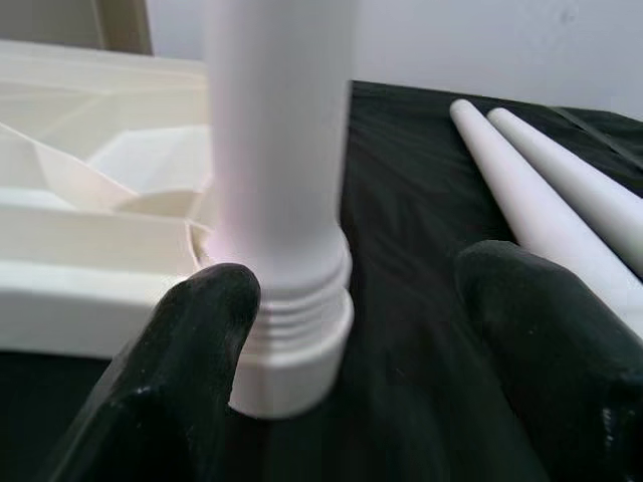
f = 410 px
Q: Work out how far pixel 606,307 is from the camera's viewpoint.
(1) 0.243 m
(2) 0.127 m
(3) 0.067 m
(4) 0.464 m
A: 3
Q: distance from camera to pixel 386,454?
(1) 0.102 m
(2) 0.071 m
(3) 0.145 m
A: 3
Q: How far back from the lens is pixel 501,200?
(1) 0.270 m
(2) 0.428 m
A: 1
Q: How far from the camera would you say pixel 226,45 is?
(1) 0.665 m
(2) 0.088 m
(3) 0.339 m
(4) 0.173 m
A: 2
